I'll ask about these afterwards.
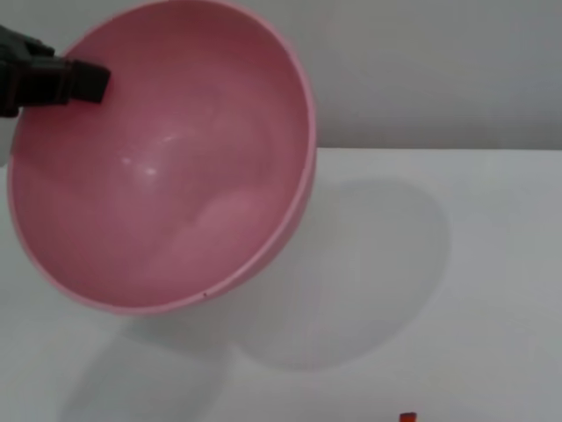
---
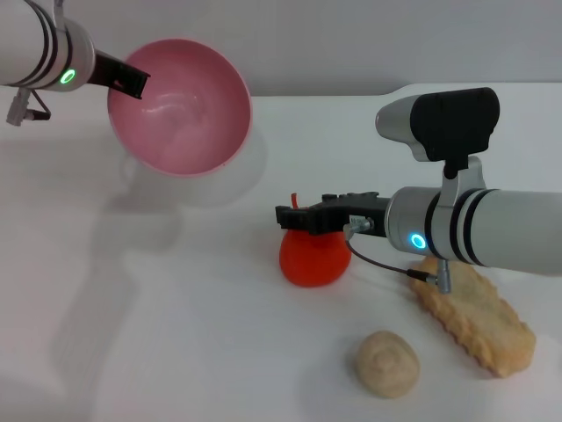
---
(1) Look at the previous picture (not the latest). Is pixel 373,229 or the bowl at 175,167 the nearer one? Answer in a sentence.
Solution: Of the bowl at 175,167 and pixel 373,229, the one nearer the lens is the bowl at 175,167.
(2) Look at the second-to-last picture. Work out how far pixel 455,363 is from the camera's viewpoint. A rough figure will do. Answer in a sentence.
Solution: By my estimate, pixel 455,363 is 0.31m from the camera.
